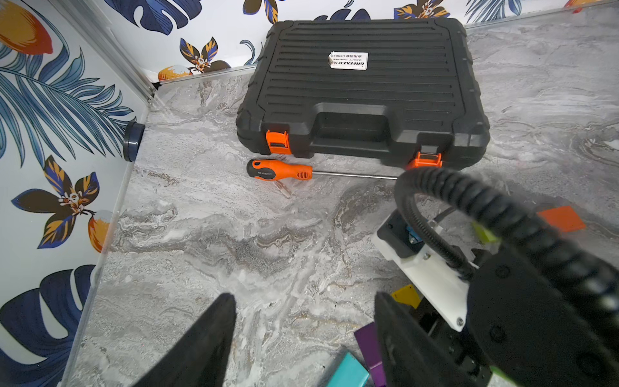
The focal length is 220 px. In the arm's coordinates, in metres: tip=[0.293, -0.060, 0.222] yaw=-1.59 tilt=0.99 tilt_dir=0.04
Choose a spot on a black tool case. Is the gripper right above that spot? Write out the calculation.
Black tool case: pixel (362, 94)
Going straight down, the gripper lands at: (320, 311)
Offset right in the image: about 0.078 m
Offset up in the image: about 0.274 m
Image right, in the arm's axes = (cos(yaw), sin(yaw)) = (cos(-1.59), sin(-1.59)) = (-0.019, -1.000)
Image up, in the arm's axes = (-sin(yaw), cos(yaw)) = (1.000, -0.019)
Move = offset right * image right + offset up * image up = 0.078 * (-0.019, -1.000) + 0.274 * (1.000, -0.019) = (0.273, -0.083) m
Goal = tip + move = (0.293, -0.060) + (0.273, -0.083) = (0.566, -0.143) m
Distance to move = sqrt(0.273^2 + (-0.083)^2) = 0.285 m
Lined up (within 0.02 m)? 0.285 >= 0.02, so no
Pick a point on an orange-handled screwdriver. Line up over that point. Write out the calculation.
Orange-handled screwdriver: pixel (280, 170)
Going straight down, the gripper lands at: (320, 311)
Offset right in the image: about -0.057 m
Offset up in the image: about 0.189 m
Image right, in the arm's axes = (cos(yaw), sin(yaw)) = (cos(-1.59), sin(-1.59)) = (-0.019, -1.000)
Image up, in the arm's axes = (-sin(yaw), cos(yaw)) = (1.000, -0.019)
Move = offset right * image right + offset up * image up = -0.057 * (-0.019, -1.000) + 0.189 * (1.000, -0.019) = (0.190, 0.053) m
Goal = tip + move = (0.293, -0.060) + (0.190, 0.053) = (0.483, -0.007) m
Distance to move = sqrt(0.190^2 + 0.053^2) = 0.197 m
Lined up before the move (within 0.02 m)? 0.197 >= 0.02, so no
